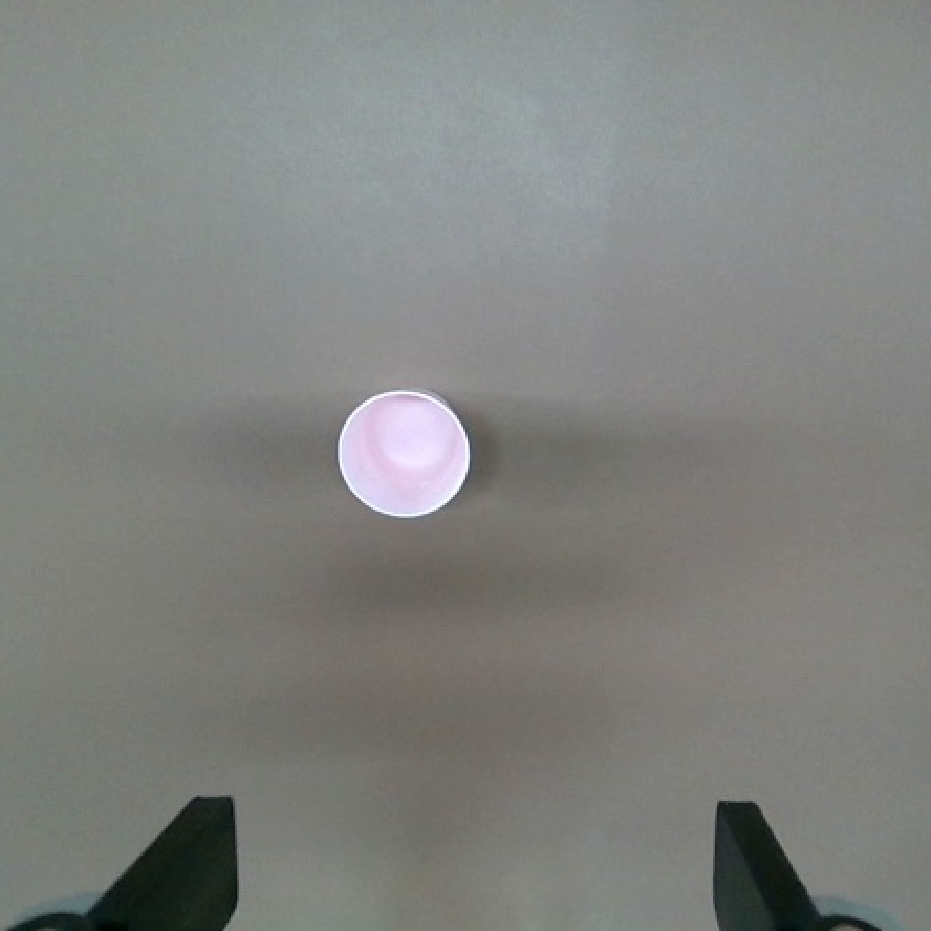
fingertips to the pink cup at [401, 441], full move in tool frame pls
left: 0.078 meters, up: 0.076 meters, forward: 0.393 meters
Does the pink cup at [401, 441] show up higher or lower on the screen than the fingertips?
higher
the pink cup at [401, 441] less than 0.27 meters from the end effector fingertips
no
